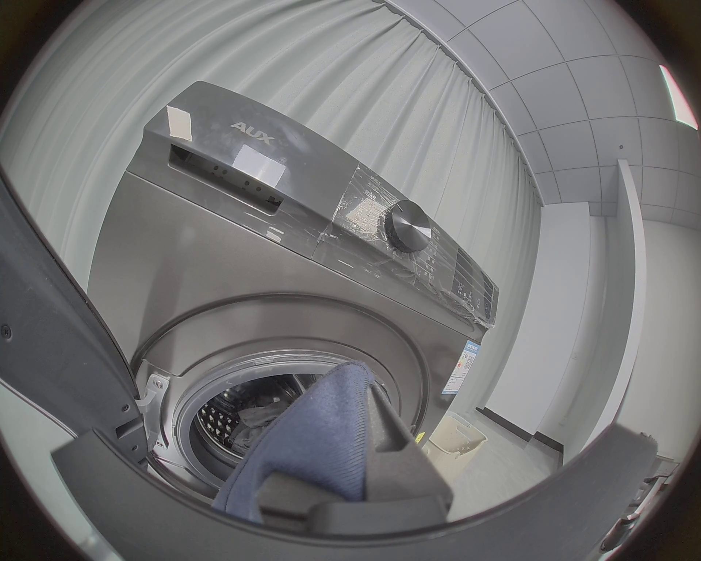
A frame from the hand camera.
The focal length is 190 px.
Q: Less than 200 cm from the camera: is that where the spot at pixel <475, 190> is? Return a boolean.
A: True
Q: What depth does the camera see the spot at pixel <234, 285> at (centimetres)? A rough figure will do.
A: 15
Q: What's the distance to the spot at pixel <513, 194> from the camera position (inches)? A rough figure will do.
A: 53
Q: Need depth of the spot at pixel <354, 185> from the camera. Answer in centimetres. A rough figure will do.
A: 18
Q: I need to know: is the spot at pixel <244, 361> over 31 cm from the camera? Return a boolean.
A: False
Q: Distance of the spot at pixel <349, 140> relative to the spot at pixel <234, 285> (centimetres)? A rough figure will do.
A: 81
